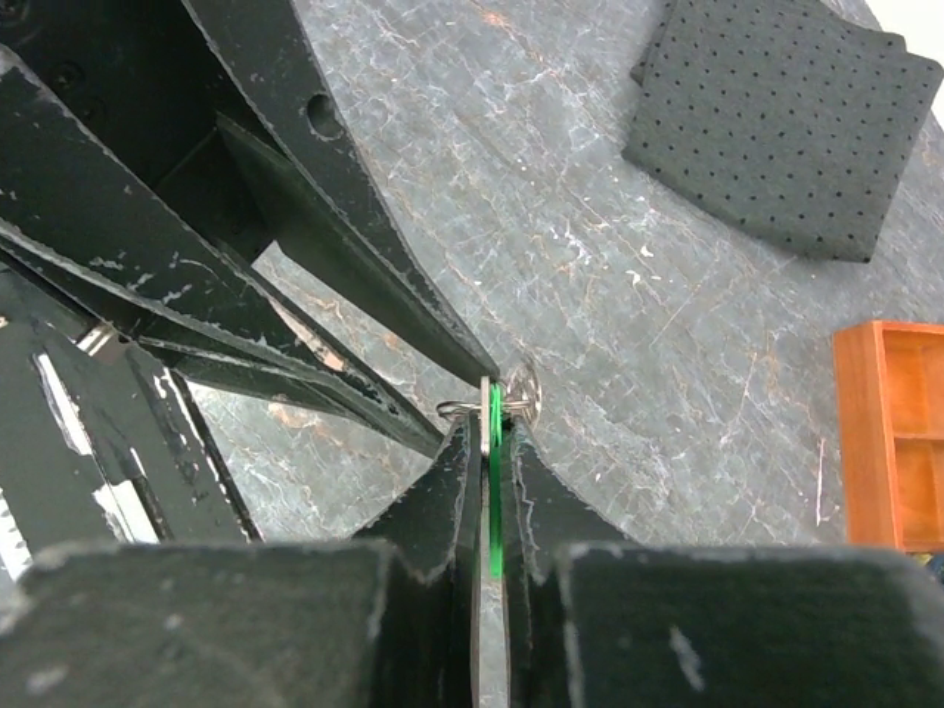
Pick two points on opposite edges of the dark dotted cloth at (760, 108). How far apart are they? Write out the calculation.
Actual size ~ 23.5 cm
Edges: (643, 62), (905, 166)
Apparent size = sqrt((905 - 643)**2 + (166 - 62)**2) = 282 px
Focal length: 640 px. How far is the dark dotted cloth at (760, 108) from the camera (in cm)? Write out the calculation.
Depth = focal length * actual size / apparent size = 640 * 23.5 / 282 = 53.3 cm
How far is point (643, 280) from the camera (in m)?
0.508
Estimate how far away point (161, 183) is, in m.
0.138
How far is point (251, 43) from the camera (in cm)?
11.6
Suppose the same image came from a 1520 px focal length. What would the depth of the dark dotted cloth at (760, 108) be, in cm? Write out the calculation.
Depth = focal length * actual size / apparent size = 1520 * 23.5 / 282 = 126.7 cm
